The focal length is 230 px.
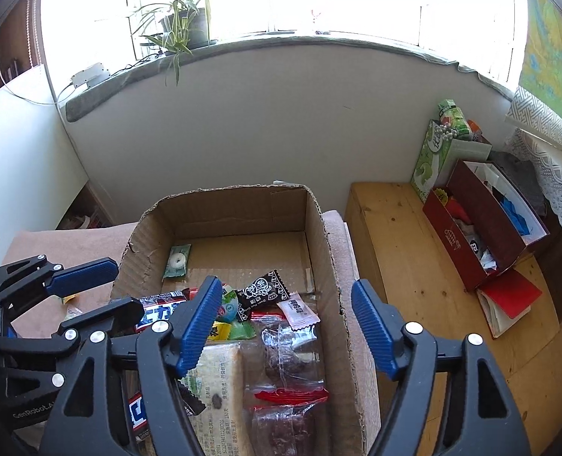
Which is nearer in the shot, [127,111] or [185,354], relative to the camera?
[185,354]

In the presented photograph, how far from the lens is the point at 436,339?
0.07 meters

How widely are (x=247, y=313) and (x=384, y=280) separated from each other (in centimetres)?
39.3

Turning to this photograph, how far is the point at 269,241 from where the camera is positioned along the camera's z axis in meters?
0.25

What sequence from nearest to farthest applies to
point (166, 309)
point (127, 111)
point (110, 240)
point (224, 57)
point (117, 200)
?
point (166, 309) → point (110, 240) → point (224, 57) → point (127, 111) → point (117, 200)

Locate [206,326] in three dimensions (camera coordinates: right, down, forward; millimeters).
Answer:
(-32, 42, 89)

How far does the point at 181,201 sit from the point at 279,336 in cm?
15.9

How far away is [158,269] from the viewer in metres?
0.21

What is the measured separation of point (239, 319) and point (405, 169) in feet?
2.29

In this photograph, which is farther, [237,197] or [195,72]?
[195,72]

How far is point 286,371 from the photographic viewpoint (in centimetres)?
13.4

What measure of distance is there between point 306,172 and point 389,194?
0.27m

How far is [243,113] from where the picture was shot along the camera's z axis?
52.7cm

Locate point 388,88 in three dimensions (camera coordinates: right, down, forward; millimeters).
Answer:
(273, -354, 465)

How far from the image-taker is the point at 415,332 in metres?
0.07

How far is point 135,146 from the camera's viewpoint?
0.57m

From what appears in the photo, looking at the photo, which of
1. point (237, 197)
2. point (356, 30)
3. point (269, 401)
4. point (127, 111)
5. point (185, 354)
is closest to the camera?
point (185, 354)

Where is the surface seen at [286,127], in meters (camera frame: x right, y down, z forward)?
(0.013, -0.262, 0.562)

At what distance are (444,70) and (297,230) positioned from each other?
1.999 feet

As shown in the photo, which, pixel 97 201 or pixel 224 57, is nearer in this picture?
pixel 224 57

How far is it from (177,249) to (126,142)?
55.6 centimetres

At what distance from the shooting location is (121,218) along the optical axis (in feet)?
2.63

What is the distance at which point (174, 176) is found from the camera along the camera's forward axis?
664mm
